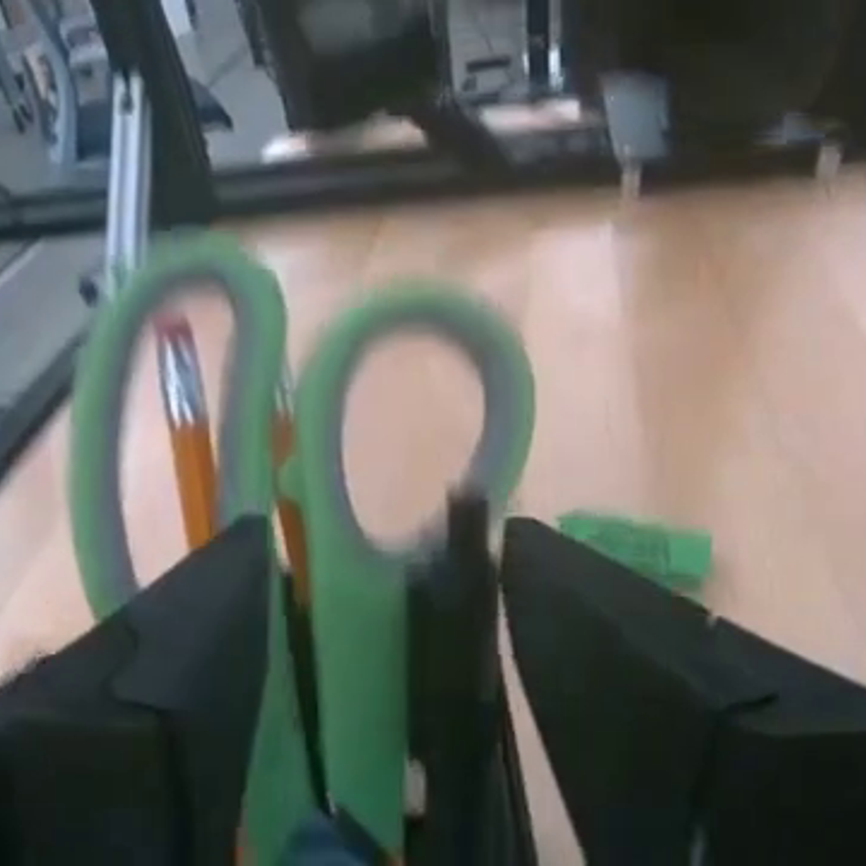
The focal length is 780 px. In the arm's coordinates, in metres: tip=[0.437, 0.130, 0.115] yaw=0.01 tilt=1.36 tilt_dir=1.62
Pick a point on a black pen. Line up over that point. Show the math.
Black pen: at (463, 602)
Spot straight below the gripper: (410, 604)
Gap right in the image ~ 0.007 m
Gap up in the image ~ -0.002 m
Image right, in the arm's axes = (cos(yaw), sin(yaw)) = (cos(0.01), sin(0.01)) = (1.000, 0.010)
Image up, in the arm's axes = (-sin(yaw), cos(yaw)) = (-0.010, 1.000)
Move = gap right * image right + gap up * image up = 0.007 * (1.000, 0.010) + (-0.002) * (-0.010, 1.000) = (0.007, -0.002) m
New position = tip + move = (0.437, 0.130) + (0.007, -0.002) = (0.444, 0.128) m
Distance to move = sqrt(0.007**2 + (-0.002)**2) = 0.007 m
Lined up to begin with (within 0.02 m)? 0.007 < 0.02, so yes
